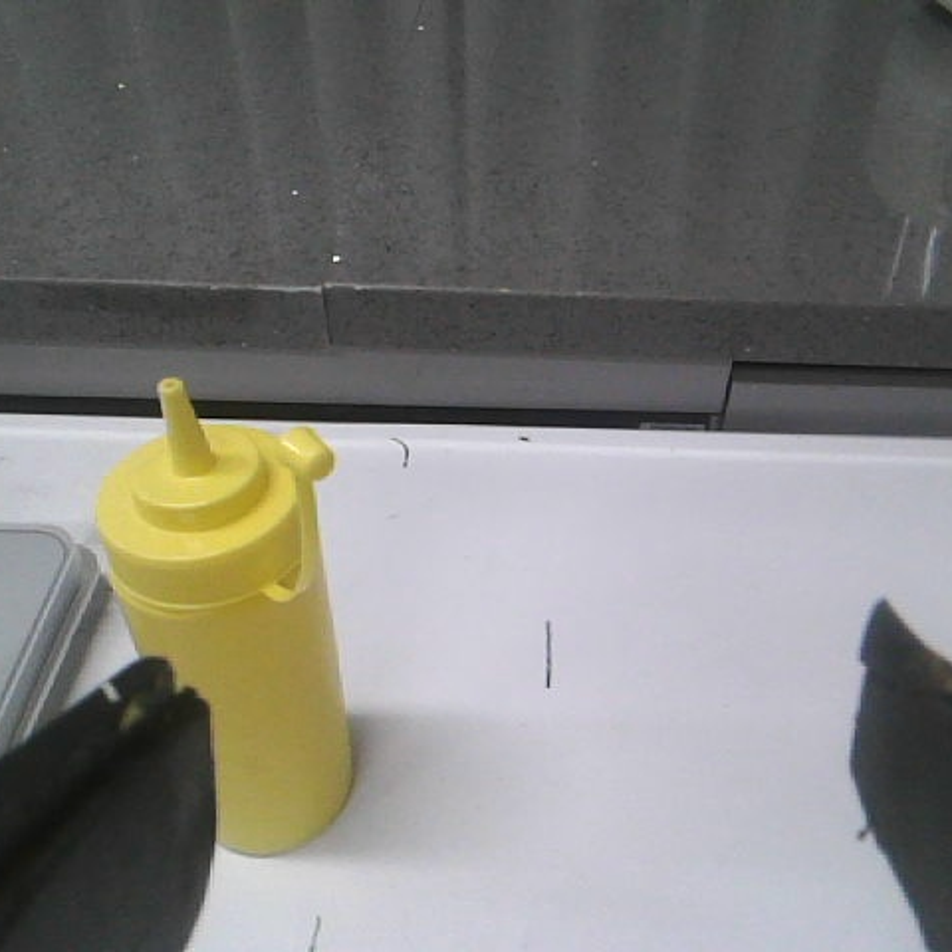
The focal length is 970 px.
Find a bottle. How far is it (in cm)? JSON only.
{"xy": [246, 617], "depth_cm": 28.4}
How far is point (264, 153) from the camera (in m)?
0.630
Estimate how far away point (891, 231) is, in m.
0.565
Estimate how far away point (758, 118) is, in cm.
69.5
